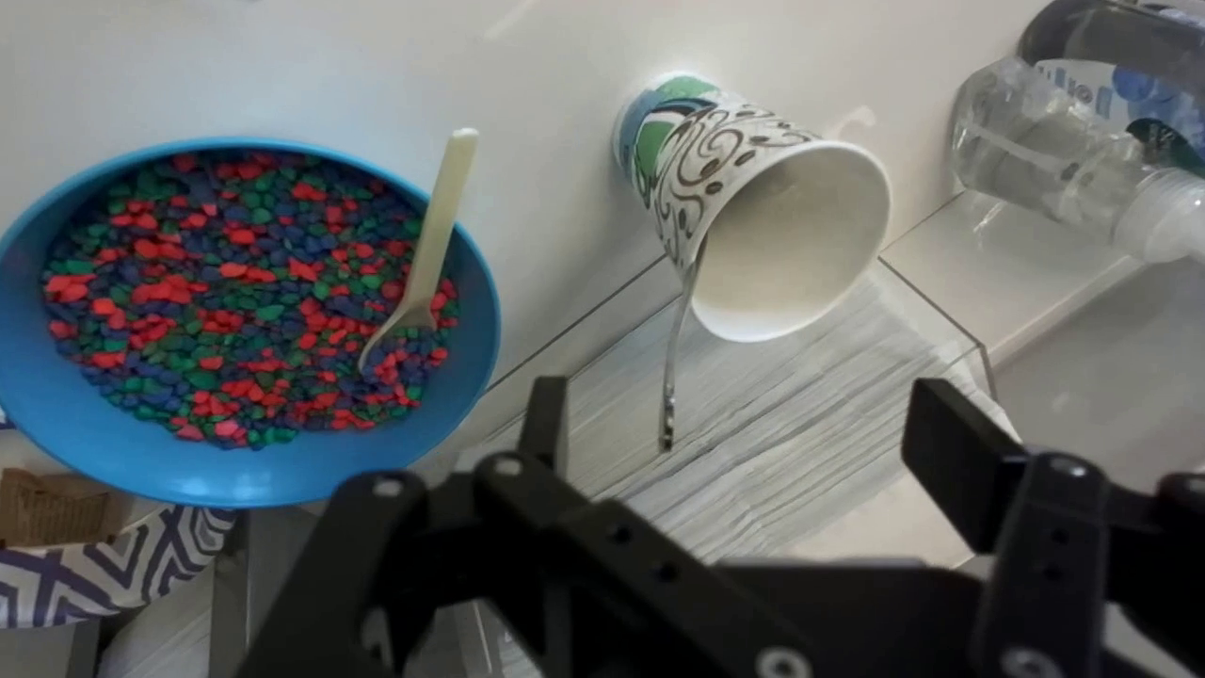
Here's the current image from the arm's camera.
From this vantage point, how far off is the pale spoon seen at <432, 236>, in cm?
Looks like 25.0 cm.
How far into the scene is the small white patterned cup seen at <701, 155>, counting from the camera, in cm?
Somewhere near 25.9 cm.
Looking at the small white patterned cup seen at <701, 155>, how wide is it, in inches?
4.4 in or so.
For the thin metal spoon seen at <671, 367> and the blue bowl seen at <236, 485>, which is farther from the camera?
the thin metal spoon
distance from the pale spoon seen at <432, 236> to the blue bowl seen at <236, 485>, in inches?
Estimated: 6.0 in.
